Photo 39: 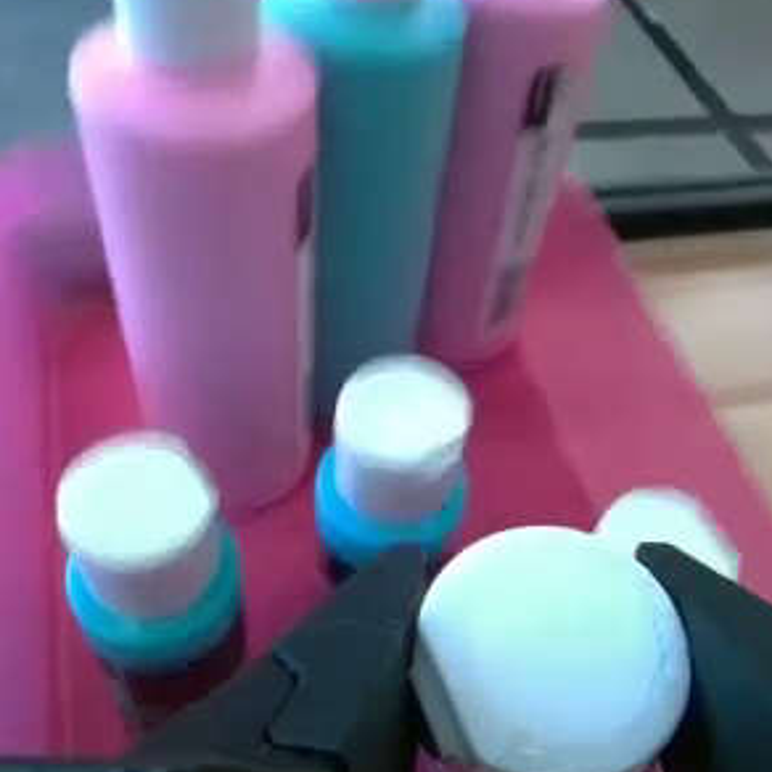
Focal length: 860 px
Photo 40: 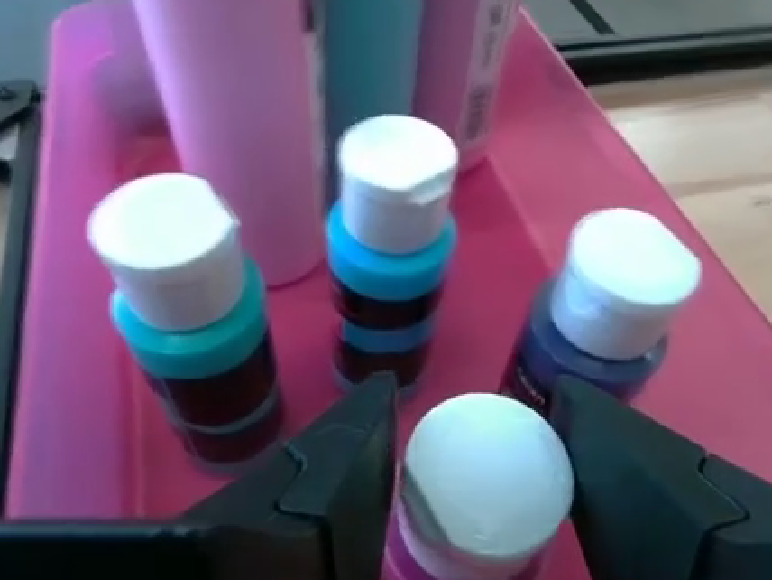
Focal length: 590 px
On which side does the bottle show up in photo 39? left
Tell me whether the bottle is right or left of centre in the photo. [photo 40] right
